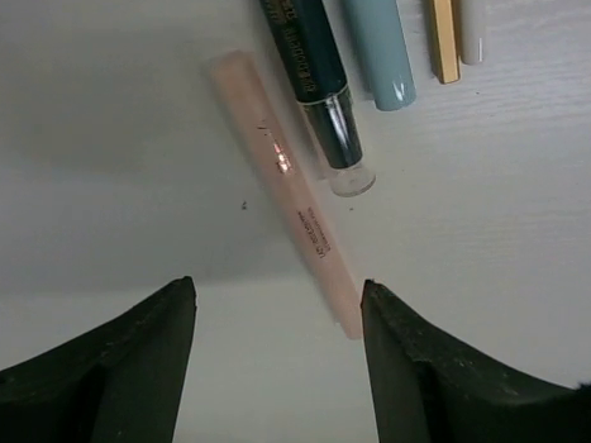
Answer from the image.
Which of these two is further from the camera: the surface at (227,285), the surface at (501,113)?
The surface at (227,285) is farther.
Which of these two is further from the camera: the surface at (160,334), the surface at (238,252)?
The surface at (238,252) is farther.
Which of these two is further from the camera: the surface at (118,1), the surface at (337,190)?
The surface at (337,190) is farther.
Report the depth value at the surface at (541,372).
The depth is 252 millimeters.
